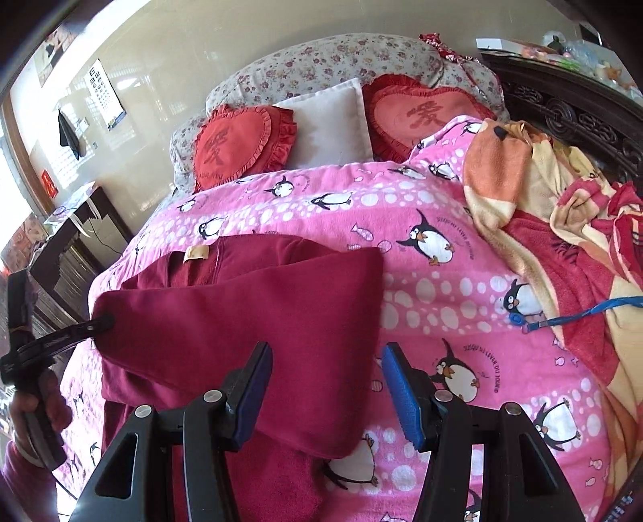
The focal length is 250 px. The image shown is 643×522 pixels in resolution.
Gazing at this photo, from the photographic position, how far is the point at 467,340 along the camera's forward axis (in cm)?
18.9

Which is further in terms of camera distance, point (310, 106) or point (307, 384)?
point (310, 106)

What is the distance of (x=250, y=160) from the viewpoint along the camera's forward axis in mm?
585

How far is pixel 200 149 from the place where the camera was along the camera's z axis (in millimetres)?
677

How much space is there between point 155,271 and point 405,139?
0.689 m

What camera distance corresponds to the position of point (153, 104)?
795mm

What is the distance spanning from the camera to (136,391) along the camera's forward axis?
216 mm

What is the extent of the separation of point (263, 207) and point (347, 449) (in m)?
0.299

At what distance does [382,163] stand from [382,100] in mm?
492

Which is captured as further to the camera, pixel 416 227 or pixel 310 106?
pixel 310 106

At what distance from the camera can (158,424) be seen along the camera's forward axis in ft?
0.200

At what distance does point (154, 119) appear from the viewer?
86.3 centimetres

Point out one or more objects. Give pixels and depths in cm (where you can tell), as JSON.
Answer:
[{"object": "pink penguin blanket", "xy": [441, 281], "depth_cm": 20.7}, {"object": "eye chart", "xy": [106, 94]}, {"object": "dark red garment", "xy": [240, 306], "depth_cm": 19.1}, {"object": "tan label", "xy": [197, 253], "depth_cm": 28.5}]

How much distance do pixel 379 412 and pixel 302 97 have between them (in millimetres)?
830

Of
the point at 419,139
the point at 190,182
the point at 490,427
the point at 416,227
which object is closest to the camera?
the point at 490,427

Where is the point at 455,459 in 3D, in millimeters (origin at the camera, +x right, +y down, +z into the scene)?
(35, 46, 46)

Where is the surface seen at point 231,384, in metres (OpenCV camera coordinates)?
(-0.034, 0.037, 0.082)

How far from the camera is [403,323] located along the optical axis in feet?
0.656
